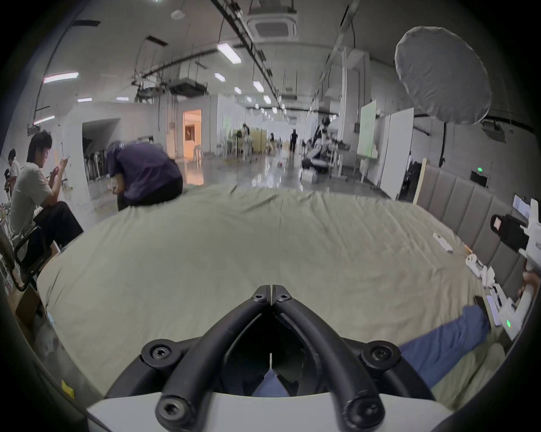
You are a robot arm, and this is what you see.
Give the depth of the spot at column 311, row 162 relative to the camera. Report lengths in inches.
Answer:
approximately 149.8 inches
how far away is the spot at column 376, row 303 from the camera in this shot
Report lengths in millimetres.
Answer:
approximately 277 millimetres
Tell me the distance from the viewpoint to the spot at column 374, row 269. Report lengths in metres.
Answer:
approximately 0.374 metres
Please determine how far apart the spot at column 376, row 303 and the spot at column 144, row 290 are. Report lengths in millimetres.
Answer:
approximately 530 millimetres
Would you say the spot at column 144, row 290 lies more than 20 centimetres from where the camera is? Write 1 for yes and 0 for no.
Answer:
1
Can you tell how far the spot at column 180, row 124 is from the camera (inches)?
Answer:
approximately 223.6 inches
